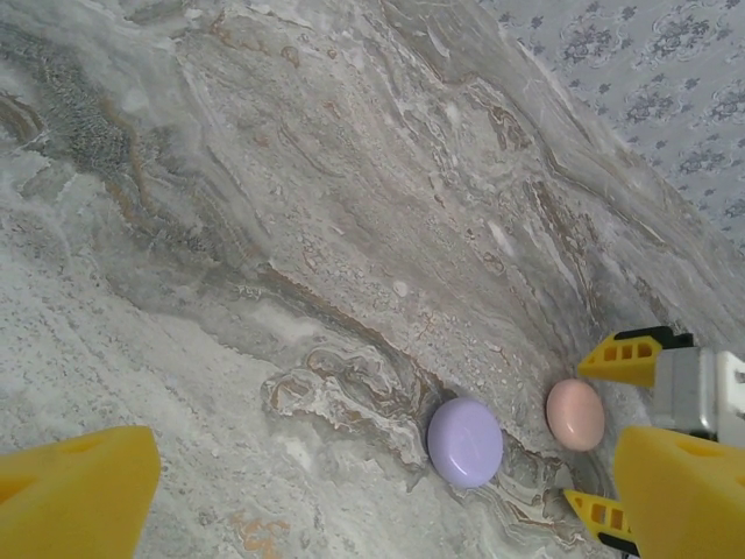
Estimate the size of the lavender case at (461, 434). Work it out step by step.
Physical size: about 4.8 cm
Edge pixels: (445, 402), (485, 482)
Apparent size = sqrt((485 - 445)^2 + (482 - 402)^2) = 89 px
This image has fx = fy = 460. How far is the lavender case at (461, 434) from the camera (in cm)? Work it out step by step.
Depth = focal length * physical size / apparent size = 460 * 4.8 / 89 = 24.8 cm
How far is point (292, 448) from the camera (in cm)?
22.0
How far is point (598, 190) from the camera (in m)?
0.472
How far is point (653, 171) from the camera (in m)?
0.567
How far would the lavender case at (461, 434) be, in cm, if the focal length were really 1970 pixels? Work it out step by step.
Depth = focal length * physical size / apparent size = 1970 * 4.8 / 89 = 106.2 cm
